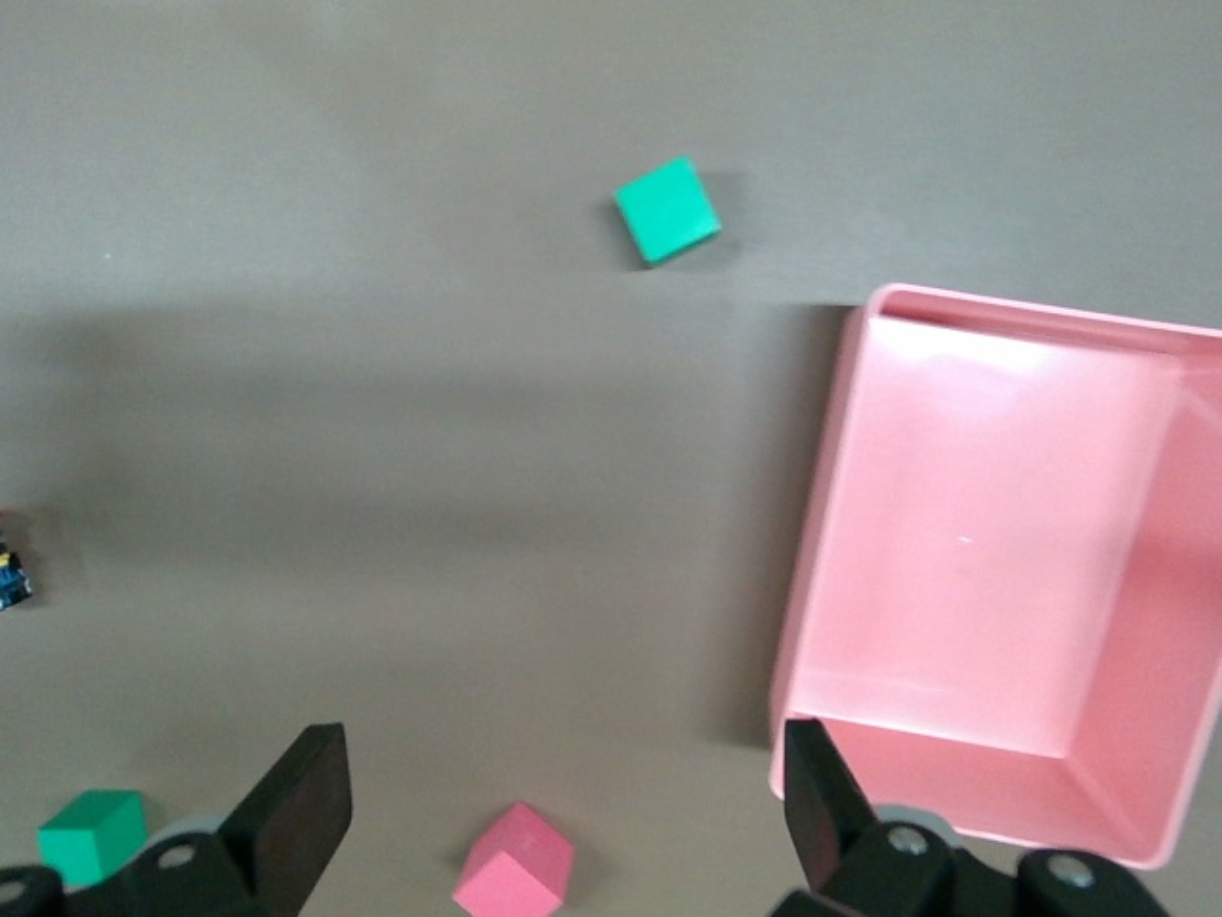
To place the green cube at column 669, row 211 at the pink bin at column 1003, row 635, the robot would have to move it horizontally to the right in the image.
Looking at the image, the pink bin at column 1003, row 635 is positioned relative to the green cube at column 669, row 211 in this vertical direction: down.
